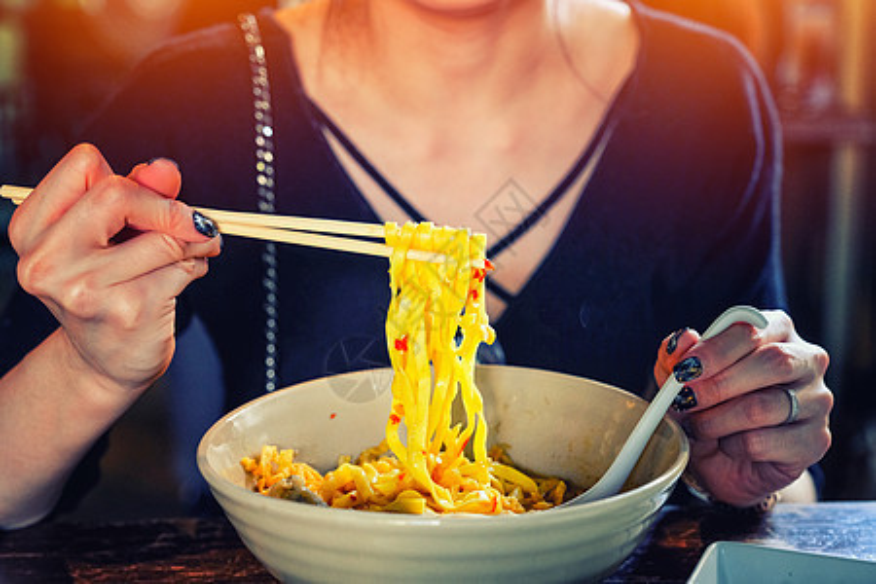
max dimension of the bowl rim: 18.8 centimeters
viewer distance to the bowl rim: 51.3 centimeters
